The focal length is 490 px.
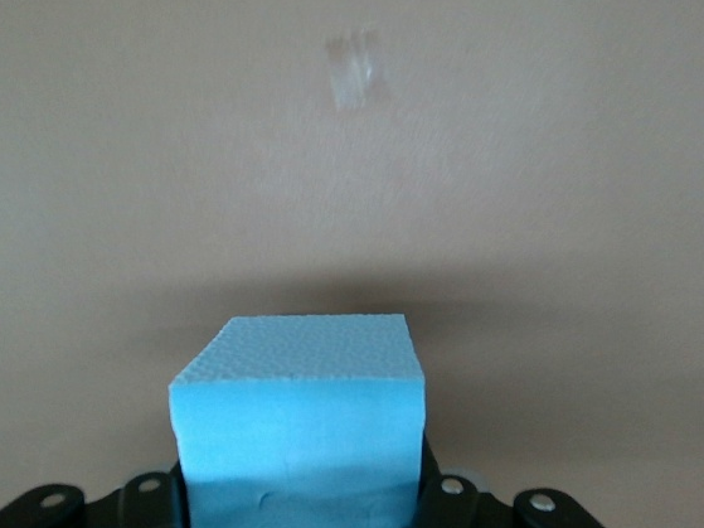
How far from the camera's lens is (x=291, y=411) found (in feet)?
0.371

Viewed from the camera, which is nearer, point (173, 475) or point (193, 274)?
point (173, 475)

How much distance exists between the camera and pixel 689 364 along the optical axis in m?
0.205

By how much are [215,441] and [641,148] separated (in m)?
0.190

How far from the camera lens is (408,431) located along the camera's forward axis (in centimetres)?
11.4

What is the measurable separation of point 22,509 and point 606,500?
0.216m

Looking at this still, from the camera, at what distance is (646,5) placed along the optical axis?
18.8cm

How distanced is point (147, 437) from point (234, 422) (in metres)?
0.127

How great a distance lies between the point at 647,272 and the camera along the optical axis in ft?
0.659

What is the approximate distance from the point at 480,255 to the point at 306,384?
0.373 feet

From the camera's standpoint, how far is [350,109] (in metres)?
0.196

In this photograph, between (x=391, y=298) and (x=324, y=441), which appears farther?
(x=391, y=298)

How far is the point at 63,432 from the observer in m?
0.216

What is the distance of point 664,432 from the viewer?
0.684ft

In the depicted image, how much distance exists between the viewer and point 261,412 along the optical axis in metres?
0.113

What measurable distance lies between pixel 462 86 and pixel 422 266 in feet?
0.243

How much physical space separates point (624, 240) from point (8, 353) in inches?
10.54

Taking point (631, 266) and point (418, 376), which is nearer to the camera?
point (418, 376)

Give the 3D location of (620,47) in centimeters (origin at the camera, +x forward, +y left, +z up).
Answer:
(19.0, -10.5, 8.5)

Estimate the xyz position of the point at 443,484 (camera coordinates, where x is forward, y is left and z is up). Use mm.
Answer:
(116, -22, -52)

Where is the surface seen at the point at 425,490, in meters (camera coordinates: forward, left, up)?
(0.115, -0.017, -0.053)
